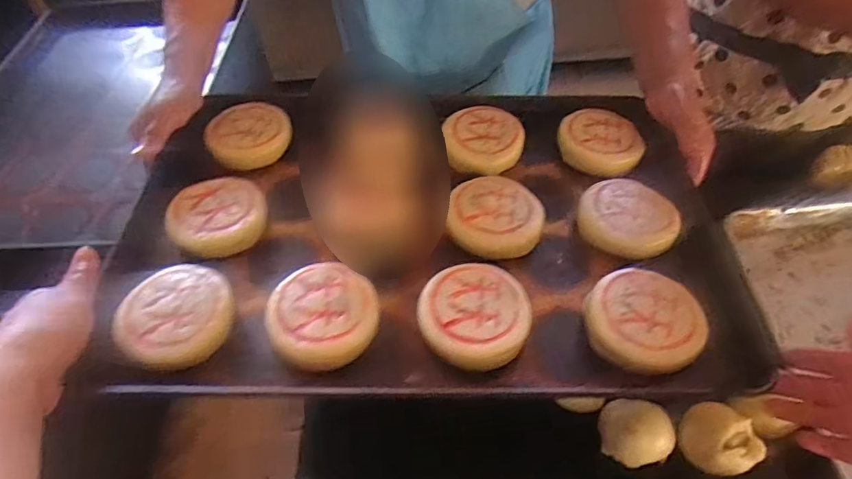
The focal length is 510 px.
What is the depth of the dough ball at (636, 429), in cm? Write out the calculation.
Edges: (599, 433), (675, 433)
Physical size ~ 8.4 cm
Apparent size = 675 - 599 = 76 px
Depth = focal length * physical size / apparent size = 510 * 8.4 / 76 = 56.4 cm
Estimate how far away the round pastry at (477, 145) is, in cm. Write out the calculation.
Edges: (444, 140), (524, 140)
Physical size ~ 9.6 cm
Apparent size = 524 - 444 = 80 px
Depth = focal length * physical size / apparent size = 510 * 9.6 / 80 = 61.2 cm
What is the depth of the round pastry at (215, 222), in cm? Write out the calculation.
Edges: (164, 217), (268, 217)
Physical size ~ 10.9 cm
Apparent size = 268 - 164 = 104 px
Depth = focal length * physical size / apparent size = 510 * 10.9 / 104 = 53.5 cm
